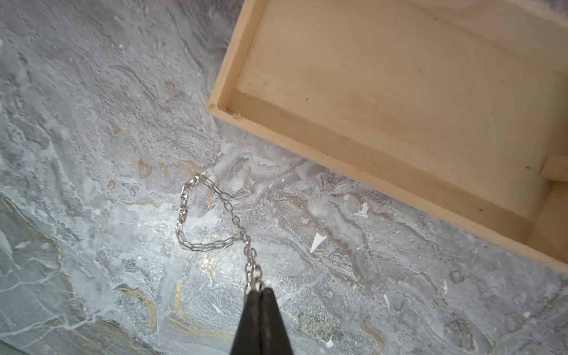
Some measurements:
Q: What distance is the tabletop located at (55,141) from the camera at in millimeters?
A: 186mm
Q: Judging from the image, how far is point (214,148) from the tabletop located at (55,141) in millimeters?
A: 146mm
Q: please estimate depth for point (406,123)
I need it in millimeters.
A: 208mm
Q: How far is point (319,124) from where the picture was taken in millimeters?
A: 202mm
Q: Point (154,296) — depth in millimeters?
A: 207mm
Q: How far is point (118,56) from where the picture was taken in millimeters?
A: 185mm
